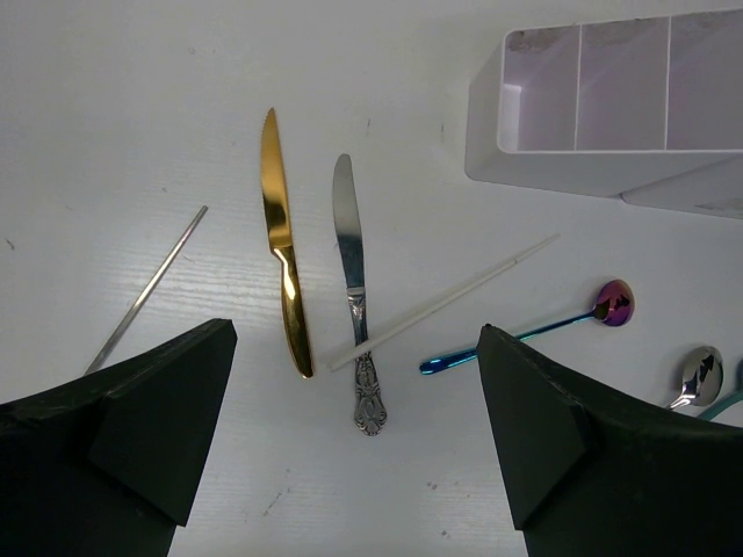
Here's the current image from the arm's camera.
Query: Should the end effector go left or right so it's aligned with the gold knife located at (x=272, y=163)?
Result: Left
Query: gripper pushed 7.9 centimeters where it points... still short of the iridescent spoon located at (x=612, y=310)?
Result: Yes
Query: What lateral correction lines the TCP up with the white stick located at (x=437, y=302)? Report lengths in centimeters. A rough figure will do.
Result: Right 6 centimeters
Query: The gripper tips — how far from the thin silver stick located at (x=158, y=275)? Report lengths in centimeters. A rough figure will do.
Result: Approx. 26 centimeters
Query: The gold knife located at (x=272, y=163): how far in front of the fingers, along the direction the hand points? Report lengths in centimeters. A rough figure will do.
Result: Approx. 22 centimeters
Query: camera to the silver knife located at (x=369, y=414) distance pls
Report lengths in centimeters. A rough figure will do.
Result: Approx. 37 centimeters
Query: How much distance separates the camera from the white stick located at (x=437, y=302)? Report lengths in centimeters. A rough figure will do.
Result: Approx. 38 centimeters
